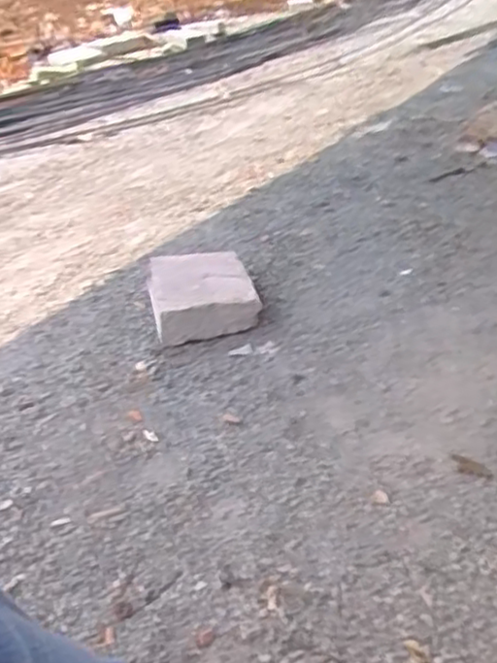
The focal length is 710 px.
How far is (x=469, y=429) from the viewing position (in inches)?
44.68

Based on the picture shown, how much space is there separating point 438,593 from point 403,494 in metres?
0.165

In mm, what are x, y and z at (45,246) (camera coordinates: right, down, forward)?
(-501, -210, 1716)

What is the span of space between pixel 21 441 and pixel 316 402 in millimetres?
475

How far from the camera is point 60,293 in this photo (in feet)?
5.030

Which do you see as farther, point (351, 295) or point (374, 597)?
point (351, 295)

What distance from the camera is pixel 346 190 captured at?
2.041 meters

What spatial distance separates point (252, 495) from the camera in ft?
3.280

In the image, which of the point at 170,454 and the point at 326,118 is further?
the point at 326,118

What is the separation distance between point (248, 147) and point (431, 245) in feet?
3.121

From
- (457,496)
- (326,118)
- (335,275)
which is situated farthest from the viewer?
(326,118)

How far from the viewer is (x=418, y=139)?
249.7 cm

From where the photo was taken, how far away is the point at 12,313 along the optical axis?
1454mm

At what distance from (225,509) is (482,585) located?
32.9cm

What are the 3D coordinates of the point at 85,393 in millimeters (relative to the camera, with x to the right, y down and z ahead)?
(-276, 105, 1203)

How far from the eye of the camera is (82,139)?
2561 millimetres

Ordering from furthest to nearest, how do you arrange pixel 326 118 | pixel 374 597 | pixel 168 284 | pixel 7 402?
pixel 326 118 → pixel 168 284 → pixel 7 402 → pixel 374 597

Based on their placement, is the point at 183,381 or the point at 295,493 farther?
the point at 183,381

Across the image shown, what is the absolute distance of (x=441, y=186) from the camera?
2038mm

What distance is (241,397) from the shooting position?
3.922 ft

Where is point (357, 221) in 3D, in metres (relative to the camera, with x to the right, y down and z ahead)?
(0.281, -0.284, 1.832)

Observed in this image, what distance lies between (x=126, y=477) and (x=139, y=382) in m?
0.223

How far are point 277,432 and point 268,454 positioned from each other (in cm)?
5.6
